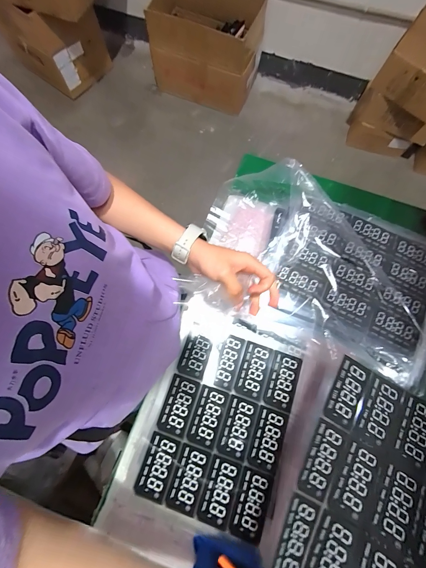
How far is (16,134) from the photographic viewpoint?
192 mm

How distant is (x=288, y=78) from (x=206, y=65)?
55.5cm

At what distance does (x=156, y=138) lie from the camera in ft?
5.508

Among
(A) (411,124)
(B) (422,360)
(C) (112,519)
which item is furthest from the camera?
(A) (411,124)

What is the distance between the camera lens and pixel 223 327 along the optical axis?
1.592 feet

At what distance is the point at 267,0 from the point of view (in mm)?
1180

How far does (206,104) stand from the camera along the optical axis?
1490mm

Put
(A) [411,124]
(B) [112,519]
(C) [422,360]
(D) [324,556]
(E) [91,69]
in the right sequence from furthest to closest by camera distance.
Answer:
(E) [91,69]
(A) [411,124]
(C) [422,360]
(B) [112,519]
(D) [324,556]

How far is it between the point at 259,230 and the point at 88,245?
0.362 meters

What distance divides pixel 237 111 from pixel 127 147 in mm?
755

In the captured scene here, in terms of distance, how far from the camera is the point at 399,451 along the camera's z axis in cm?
37.3

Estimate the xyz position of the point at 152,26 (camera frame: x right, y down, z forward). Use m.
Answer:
(-0.296, -1.249, 1.217)

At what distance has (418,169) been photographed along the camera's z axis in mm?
1396

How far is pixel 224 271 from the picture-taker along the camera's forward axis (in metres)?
0.345

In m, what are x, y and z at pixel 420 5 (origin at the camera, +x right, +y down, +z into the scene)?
(0.837, -1.128, 1.021)

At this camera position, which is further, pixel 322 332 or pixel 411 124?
pixel 411 124

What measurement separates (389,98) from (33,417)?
64.47 inches

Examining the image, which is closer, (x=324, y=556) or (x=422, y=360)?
(x=324, y=556)

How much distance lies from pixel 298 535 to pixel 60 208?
1.497ft

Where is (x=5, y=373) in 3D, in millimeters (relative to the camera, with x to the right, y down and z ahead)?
(-143, 61, 183)

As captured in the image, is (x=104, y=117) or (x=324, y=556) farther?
(x=104, y=117)

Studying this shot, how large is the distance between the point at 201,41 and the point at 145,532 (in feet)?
5.542

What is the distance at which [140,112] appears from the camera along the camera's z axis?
160.1 centimetres
